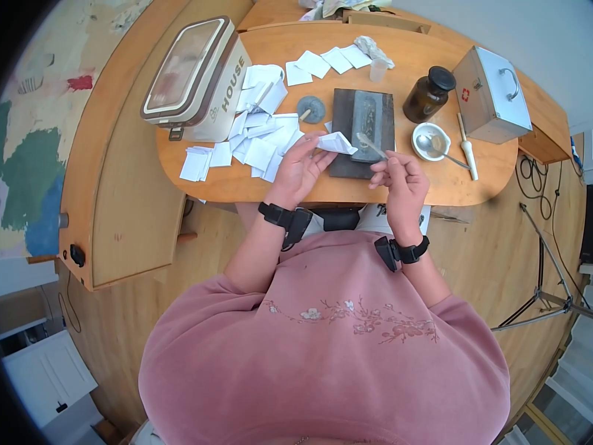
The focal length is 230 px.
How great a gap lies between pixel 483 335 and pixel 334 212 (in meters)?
0.56

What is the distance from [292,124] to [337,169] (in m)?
0.16

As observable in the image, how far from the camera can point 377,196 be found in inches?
20.48

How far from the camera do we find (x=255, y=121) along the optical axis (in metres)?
0.51

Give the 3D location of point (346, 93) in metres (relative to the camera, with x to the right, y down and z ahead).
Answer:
(0.109, -0.310, 0.471)

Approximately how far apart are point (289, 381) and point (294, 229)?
29.3 cm

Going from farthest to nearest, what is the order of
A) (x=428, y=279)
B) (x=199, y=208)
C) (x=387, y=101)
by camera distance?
(x=199, y=208) → (x=387, y=101) → (x=428, y=279)

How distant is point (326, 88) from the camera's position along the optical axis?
20.14 inches

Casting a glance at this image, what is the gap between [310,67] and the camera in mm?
515

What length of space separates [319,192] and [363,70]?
1.190 feet

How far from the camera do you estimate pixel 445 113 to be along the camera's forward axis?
469mm

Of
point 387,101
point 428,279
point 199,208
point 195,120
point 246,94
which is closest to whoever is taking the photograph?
point 428,279

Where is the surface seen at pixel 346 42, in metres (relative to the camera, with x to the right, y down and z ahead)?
(0.123, -0.530, 0.499)

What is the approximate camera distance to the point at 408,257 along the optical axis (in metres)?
0.37

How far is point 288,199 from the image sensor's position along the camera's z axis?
429 mm

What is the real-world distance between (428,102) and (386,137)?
0.13 metres

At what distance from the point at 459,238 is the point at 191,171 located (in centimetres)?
130.2

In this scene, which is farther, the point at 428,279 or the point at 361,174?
the point at 361,174

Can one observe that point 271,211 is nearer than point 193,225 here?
Yes

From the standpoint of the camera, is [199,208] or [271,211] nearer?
[271,211]

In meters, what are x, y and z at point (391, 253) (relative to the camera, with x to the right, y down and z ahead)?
(0.178, 0.059, 0.398)

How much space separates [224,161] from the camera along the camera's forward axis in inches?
21.48

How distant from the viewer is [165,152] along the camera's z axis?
0.58 metres
